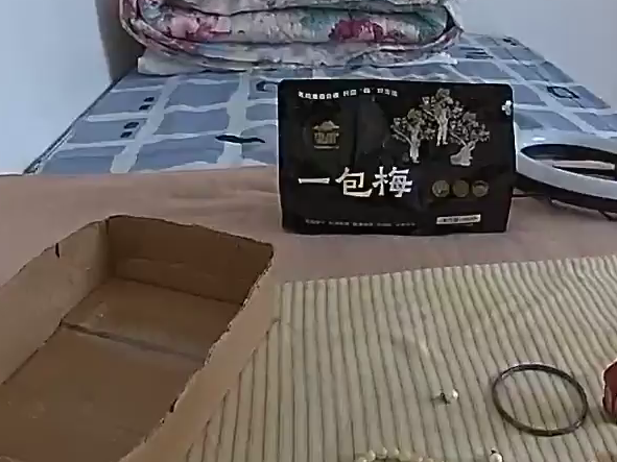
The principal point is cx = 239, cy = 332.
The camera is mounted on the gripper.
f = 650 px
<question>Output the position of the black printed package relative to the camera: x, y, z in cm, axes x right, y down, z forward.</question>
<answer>(16.0, -13.0, 60.9)</answer>
